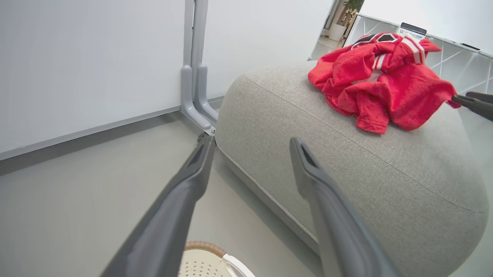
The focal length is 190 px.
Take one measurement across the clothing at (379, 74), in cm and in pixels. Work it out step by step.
Real size ≈ 19.1 cm
Opposite edges: (361, 37), (407, 130)
Size in the image = √((407 − 361)² + (130 − 37)²) = 104 px
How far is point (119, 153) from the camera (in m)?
0.573
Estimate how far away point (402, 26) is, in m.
2.388
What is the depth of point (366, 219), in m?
0.294
